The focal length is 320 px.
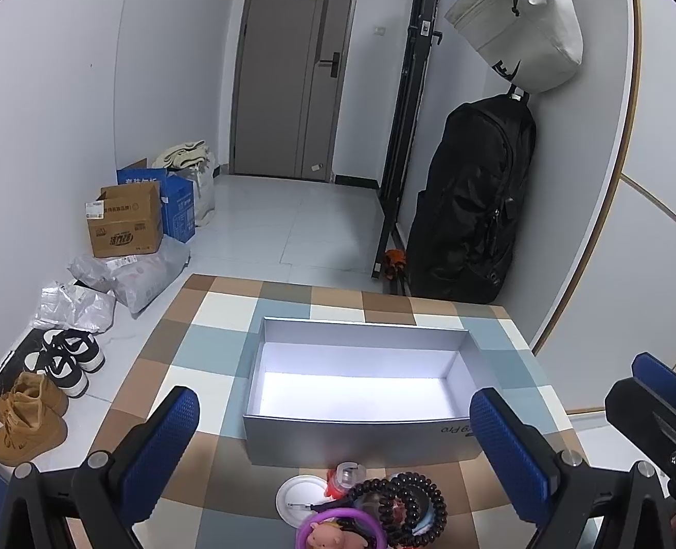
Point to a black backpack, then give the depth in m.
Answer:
[473, 209], 0.506 m

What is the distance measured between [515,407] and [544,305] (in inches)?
10.42

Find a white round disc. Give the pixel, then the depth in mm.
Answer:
[301, 495], 174 mm

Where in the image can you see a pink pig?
(340, 544)

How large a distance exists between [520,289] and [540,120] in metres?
0.331

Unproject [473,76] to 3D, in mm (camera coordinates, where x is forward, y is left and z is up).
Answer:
(765, -408, 610)

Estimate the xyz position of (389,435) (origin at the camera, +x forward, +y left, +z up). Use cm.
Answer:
(17.9, -3.3, -10.0)

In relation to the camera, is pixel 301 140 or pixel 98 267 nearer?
pixel 98 267

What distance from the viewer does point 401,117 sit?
200.7cm

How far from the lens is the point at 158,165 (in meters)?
1.237

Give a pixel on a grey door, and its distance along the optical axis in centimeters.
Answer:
(293, 65), 203.6 centimeters

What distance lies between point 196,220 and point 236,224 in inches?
8.45

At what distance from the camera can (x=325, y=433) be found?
17.4 centimetres

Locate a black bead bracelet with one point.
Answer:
(406, 502)

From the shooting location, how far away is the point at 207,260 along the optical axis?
49.06 inches

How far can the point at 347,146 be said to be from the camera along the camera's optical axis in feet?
7.834

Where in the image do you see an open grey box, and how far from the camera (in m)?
(360, 441), 0.181 m

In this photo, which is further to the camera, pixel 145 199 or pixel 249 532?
pixel 145 199

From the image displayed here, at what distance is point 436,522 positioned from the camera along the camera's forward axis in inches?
5.86

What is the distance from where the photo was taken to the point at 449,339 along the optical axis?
0.268m

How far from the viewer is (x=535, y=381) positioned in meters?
0.295

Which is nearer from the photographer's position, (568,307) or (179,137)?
(568,307)

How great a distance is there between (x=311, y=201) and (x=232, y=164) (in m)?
0.906
